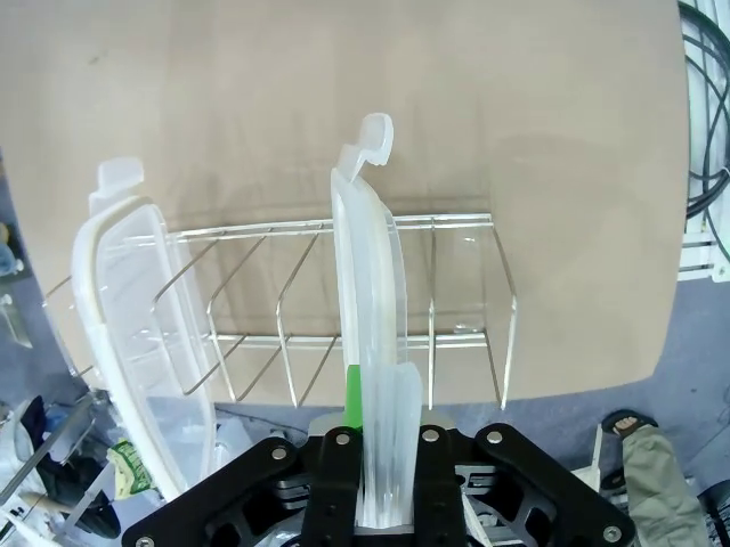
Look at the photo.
Which of the spot at pixel (346, 516) or the spot at pixel (62, 368) is the shorter distance from the camera? Answer in a sentence.
Answer: I'd say the spot at pixel (346, 516).
Find the real distance, not the image one, between the spot at pixel (533, 292) and the spot at pixel (346, 516). In cm, please. A rough figure will do. Answer in a sentence.
Answer: It's about 23cm.
how far away is the spot at pixel (605, 43) from the camera in this shot
In cm, please. A rough figure will do. Tell me briefly.
Answer: 20cm, roughly.
How far into the scene is the spot at pixel (662, 60), counting from the camera in cm? A rough figure will do. Tell me briefly.
Answer: Approximately 19cm.
Which one is less deep in the scene, the spot at pixel (533, 292) or the spot at pixel (519, 96)? Tell me briefly.
Answer: The spot at pixel (519, 96), by the look of it.
i need the depth for the spot at pixel (243, 473)
In cm, please. A rough figure will do. Tell me briefly.
Answer: About 9cm.
Measure the spot at pixel (662, 60) to the spot at pixel (243, 473), straight line. In cm, please. A rough figure will do. Tell me briefly.
Answer: Somewhere around 31cm.
